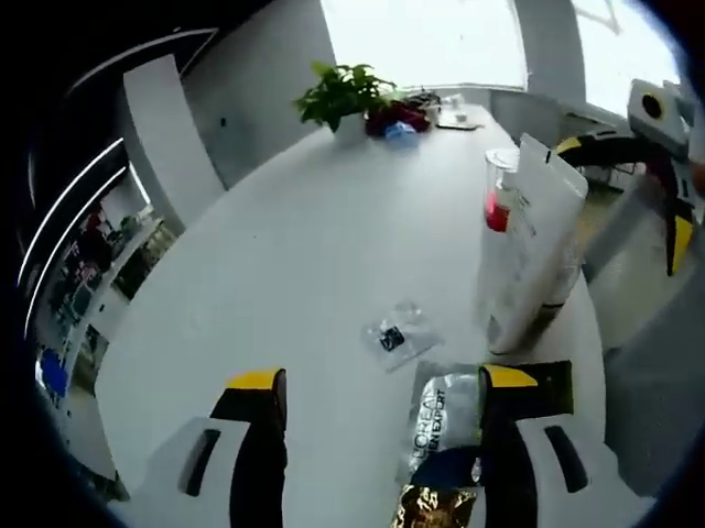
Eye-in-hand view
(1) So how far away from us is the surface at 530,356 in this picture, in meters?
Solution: Approximately 0.180 m.
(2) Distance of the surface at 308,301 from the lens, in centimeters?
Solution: That's 29.7 cm.
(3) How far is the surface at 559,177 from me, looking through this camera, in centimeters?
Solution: That's 6.8 cm.
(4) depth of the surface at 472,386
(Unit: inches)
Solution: 7.0 in or so.
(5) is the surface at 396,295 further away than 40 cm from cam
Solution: nope
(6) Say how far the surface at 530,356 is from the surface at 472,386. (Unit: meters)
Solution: About 0.067 m, straight-line.
